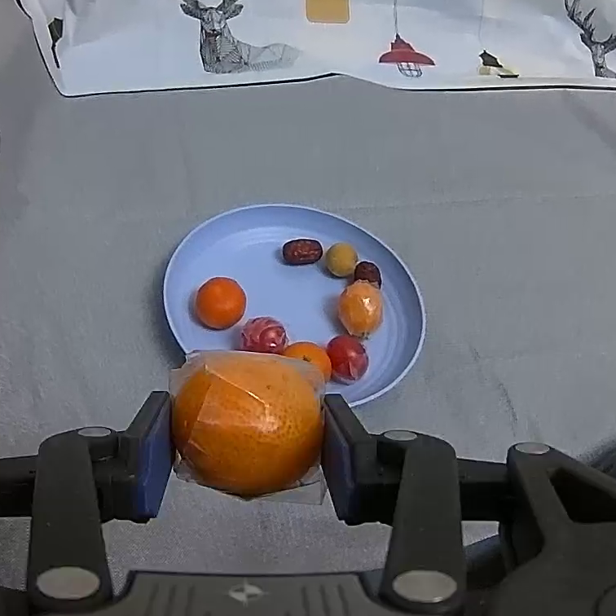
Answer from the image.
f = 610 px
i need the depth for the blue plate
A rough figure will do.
Around 0.50m.

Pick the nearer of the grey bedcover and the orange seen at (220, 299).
The orange.

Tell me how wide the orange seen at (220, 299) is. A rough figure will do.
Around 0.04m.

